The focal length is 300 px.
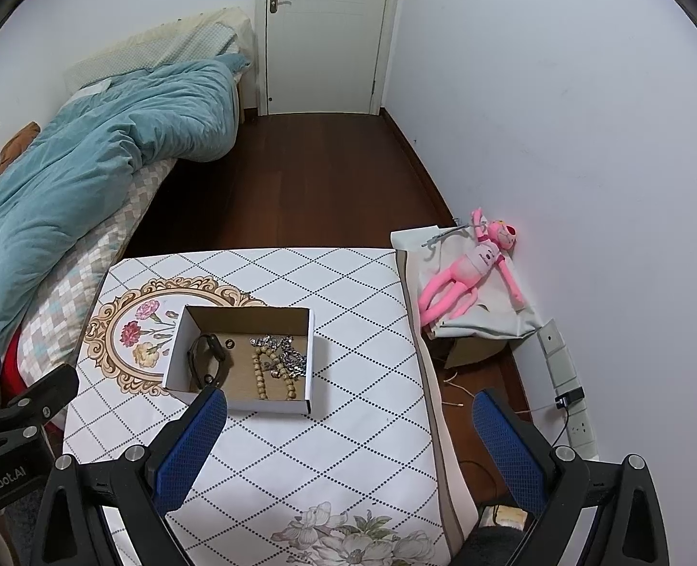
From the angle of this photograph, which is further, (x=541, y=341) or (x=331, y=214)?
(x=331, y=214)

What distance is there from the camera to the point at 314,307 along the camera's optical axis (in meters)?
0.449

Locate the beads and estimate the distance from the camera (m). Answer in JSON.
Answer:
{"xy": [258, 371], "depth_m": 0.371}

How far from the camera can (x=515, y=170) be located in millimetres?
745

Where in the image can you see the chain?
(289,353)

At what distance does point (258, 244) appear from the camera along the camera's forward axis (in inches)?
44.33

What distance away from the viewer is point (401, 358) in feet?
1.339

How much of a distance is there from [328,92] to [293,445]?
2.248m

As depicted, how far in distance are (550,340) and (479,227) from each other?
0.397m

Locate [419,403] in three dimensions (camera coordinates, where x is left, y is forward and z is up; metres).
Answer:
(-0.097, 0.371, -0.162)

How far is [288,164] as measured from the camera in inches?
58.72

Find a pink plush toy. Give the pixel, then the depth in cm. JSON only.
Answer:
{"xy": [471, 271], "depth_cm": 80.9}

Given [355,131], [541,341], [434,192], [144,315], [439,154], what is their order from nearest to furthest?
[144,315]
[541,341]
[439,154]
[434,192]
[355,131]

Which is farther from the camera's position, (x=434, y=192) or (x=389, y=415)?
(x=434, y=192)

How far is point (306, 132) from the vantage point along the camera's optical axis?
5.800 feet

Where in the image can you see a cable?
(567,419)

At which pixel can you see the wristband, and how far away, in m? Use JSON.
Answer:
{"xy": [207, 360], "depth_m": 0.376}

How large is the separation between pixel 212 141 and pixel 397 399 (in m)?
1.067

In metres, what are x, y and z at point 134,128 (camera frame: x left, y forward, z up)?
(0.546, 0.539, 0.413)

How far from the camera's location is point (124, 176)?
20.84 inches

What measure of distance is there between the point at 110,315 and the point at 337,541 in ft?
1.648

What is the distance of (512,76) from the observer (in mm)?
644
